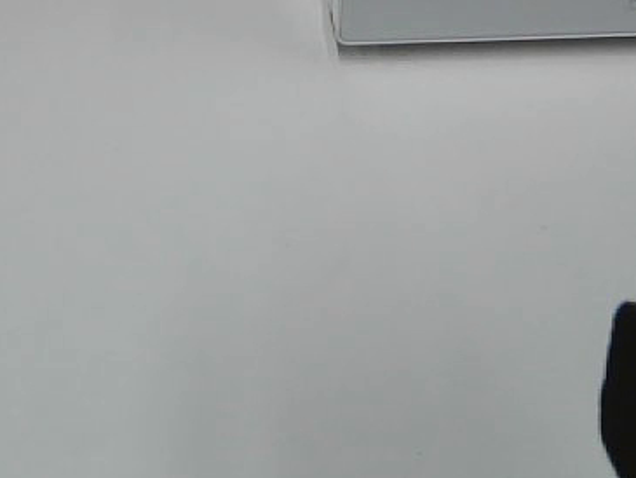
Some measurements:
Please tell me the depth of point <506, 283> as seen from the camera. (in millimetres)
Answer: Somewhere near 381 millimetres.
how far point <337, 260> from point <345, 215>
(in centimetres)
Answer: They're about 2.6 centimetres apart.
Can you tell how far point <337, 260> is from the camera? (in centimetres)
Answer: 38.8 centimetres, roughly.
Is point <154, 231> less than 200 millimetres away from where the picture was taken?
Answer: no
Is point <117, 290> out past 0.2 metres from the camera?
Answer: yes
